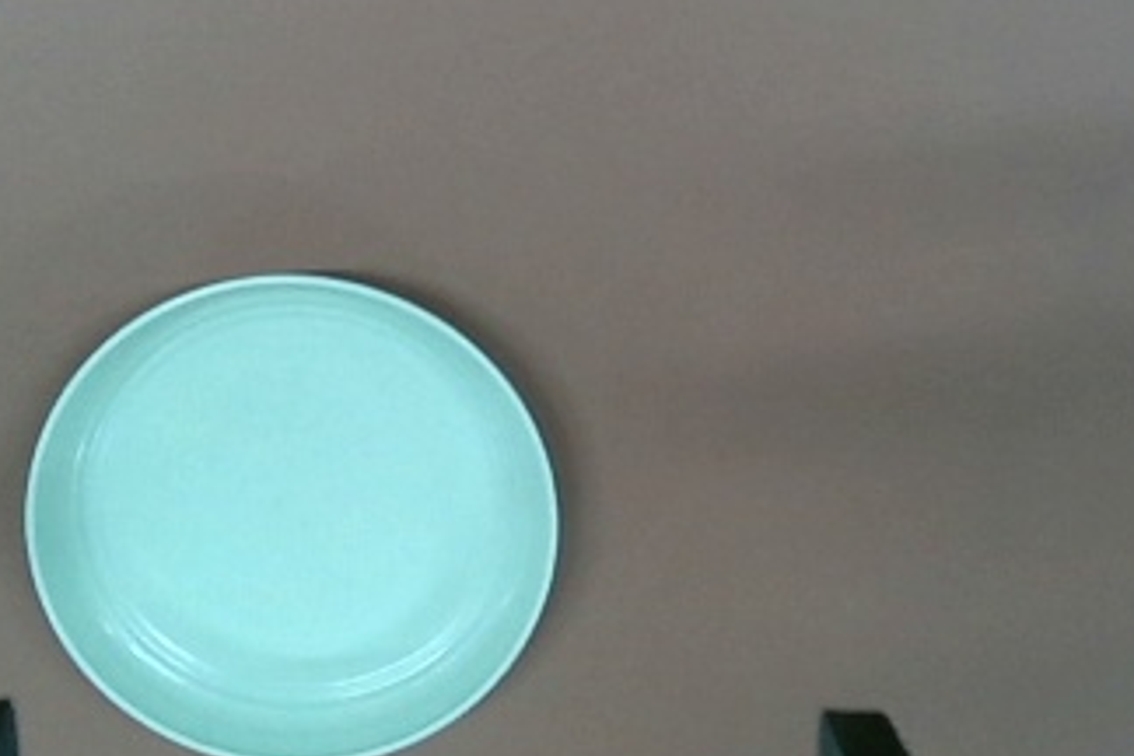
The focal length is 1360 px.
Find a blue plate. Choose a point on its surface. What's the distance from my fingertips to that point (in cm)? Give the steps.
Where the fingertips would meet: pixel (430, 740), depth ≈ 16.4 cm
Blue plate: pixel (288, 484), depth ≈ 52.7 cm
Forward = object depth - fingertip depth = 52.7 - 16.4 = 36.3 cm
Right of the fingertips ≈ -7.9 cm
Down from the fingertips ≈ 3.3 cm
Straight-line distance = √(forward² + right² + down²) = √(36.3² + (-7.9)² + 3.3²) = 37.3 cm
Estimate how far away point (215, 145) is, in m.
0.501
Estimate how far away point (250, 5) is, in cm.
49.0
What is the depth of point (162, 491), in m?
0.525
